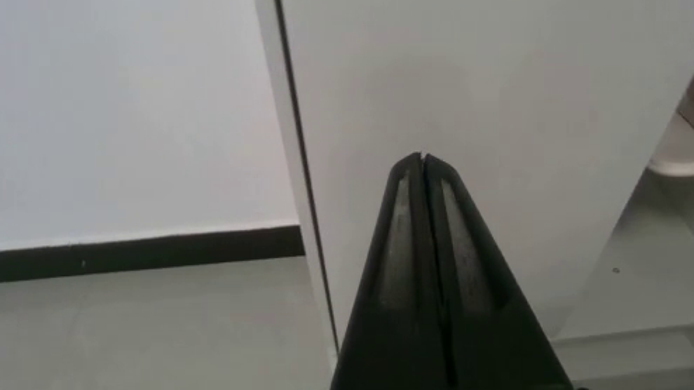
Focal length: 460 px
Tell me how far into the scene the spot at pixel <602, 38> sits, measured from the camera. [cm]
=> 24.1
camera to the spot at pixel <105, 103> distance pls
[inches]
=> 23.5
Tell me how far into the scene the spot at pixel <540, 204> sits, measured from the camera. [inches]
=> 13.1
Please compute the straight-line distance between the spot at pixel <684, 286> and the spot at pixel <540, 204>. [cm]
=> 39.5
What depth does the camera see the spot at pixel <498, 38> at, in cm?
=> 23.5
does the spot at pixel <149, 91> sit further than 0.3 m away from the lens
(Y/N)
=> Y.
